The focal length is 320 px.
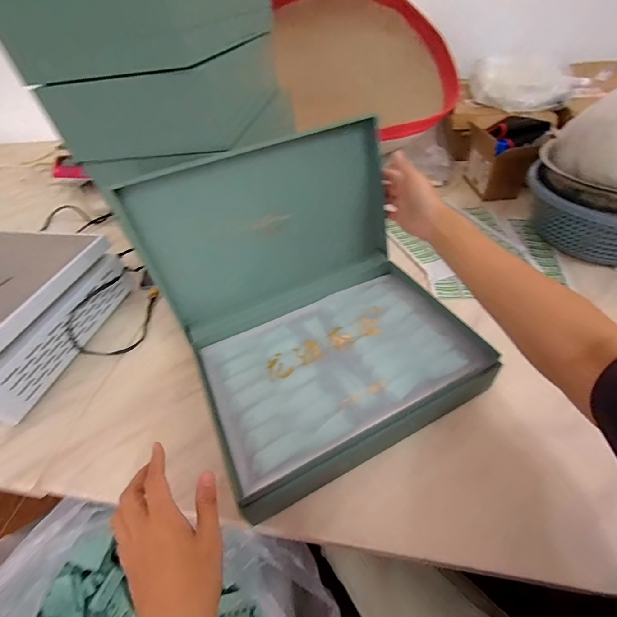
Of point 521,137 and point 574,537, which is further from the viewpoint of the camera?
point 521,137

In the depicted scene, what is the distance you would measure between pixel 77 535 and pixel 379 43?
4.789ft

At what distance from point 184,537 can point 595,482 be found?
0.448 m

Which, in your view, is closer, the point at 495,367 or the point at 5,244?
the point at 495,367

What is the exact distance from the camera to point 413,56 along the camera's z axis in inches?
41.67

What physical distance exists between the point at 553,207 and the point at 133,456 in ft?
2.635

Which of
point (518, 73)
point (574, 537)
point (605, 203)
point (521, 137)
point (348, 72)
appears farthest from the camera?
point (348, 72)

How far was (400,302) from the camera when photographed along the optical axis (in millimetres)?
508

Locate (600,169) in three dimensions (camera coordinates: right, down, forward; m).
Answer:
(0.449, -0.214, 0.500)

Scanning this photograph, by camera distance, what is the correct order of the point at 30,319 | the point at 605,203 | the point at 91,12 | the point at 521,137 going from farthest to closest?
the point at 521,137 > the point at 605,203 > the point at 30,319 > the point at 91,12

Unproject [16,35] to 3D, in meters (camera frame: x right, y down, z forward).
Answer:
(-0.339, -0.317, 0.377)

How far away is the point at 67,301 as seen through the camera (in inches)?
21.38

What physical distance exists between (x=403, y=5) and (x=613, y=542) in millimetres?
1334

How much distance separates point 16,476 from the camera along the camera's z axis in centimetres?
45.8

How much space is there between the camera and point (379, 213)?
0.536 metres

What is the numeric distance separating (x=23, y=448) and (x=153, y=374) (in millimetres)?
201

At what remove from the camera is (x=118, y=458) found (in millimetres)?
434

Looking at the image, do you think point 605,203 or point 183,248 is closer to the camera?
point 183,248

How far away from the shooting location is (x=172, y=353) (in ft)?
1.853

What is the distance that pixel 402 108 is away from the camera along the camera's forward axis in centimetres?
121.4

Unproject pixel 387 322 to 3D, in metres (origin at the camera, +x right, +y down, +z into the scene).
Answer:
(0.118, 0.021, 0.483)

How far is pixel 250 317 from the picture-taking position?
0.509m

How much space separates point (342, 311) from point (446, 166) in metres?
0.644
